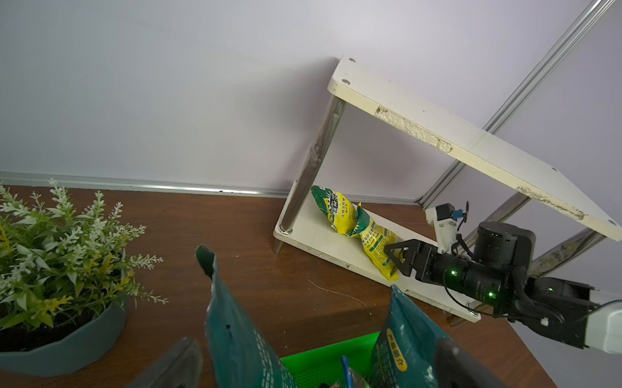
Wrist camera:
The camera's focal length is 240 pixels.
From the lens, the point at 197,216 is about 51.8 cm away.
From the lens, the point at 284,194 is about 66.6 cm away.
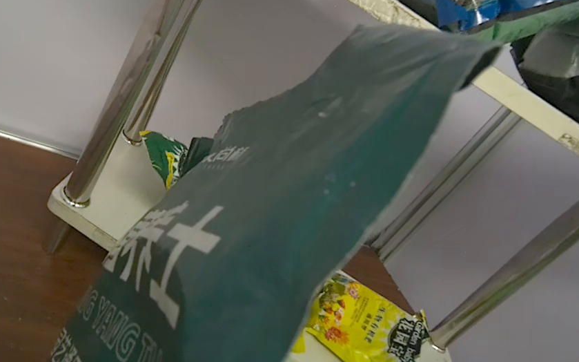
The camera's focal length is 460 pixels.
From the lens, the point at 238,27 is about 57.1 cm away.
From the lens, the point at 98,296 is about 11.2 cm away.
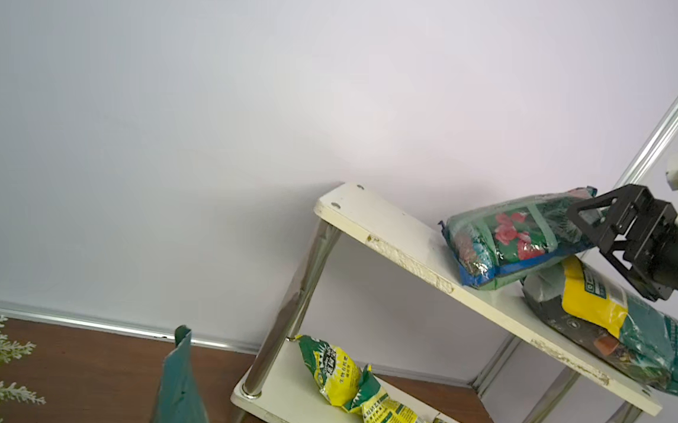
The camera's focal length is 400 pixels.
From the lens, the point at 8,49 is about 52.6 cm away.
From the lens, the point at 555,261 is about 45.0 cm away.
